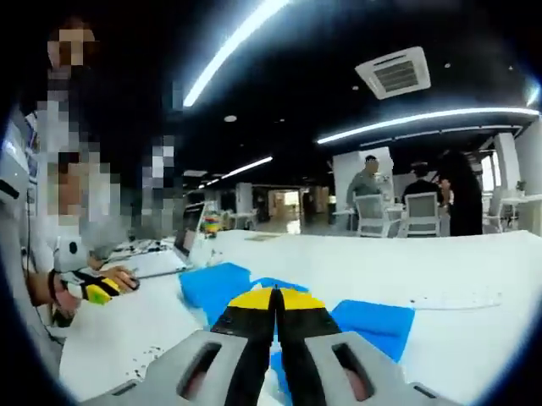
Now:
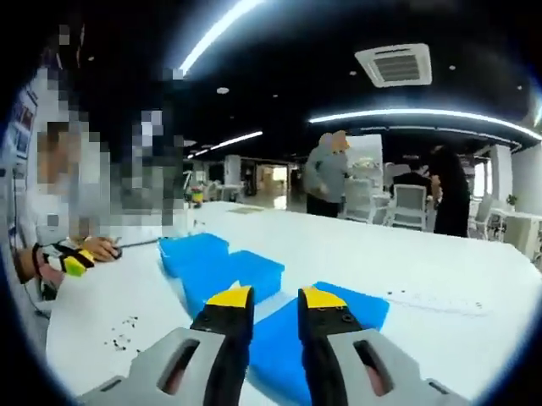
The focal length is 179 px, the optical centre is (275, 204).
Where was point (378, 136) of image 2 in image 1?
[386, 149]
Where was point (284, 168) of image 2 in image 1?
[296, 192]
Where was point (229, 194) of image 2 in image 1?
[242, 222]
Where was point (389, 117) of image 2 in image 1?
[395, 127]
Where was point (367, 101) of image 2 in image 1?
[372, 115]
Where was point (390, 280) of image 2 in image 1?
[412, 288]
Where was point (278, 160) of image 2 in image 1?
[289, 185]
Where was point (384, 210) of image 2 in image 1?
[397, 222]
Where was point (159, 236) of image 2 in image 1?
[177, 267]
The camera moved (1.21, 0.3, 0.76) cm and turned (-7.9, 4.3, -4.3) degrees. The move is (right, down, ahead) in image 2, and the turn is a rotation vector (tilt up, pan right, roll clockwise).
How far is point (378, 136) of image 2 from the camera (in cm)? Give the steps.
In image 1: (386, 149)
Lens distortion: too large to triangulate
Depth by eye ≈ 328.9 cm
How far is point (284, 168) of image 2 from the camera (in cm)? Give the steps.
In image 1: (296, 192)
Lens distortion: small
Corrected for the turn = (296, 192) rotated by (7.9, -4.3, 4.3) degrees = (285, 168)
Shift in x = 285 - 284 = 1 px, too small to triangulate
Depth by eye ≈ 452.6 cm
